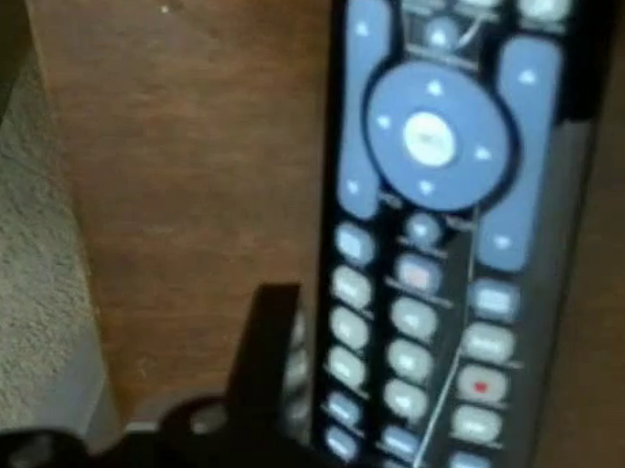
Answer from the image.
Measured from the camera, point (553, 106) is 14.8 centimetres away.
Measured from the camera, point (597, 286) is 20.7 centimetres away.
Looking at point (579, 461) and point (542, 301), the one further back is point (579, 461).
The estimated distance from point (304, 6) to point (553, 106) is 5.8 centimetres.
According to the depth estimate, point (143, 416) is 24.7 centimetres from the camera.
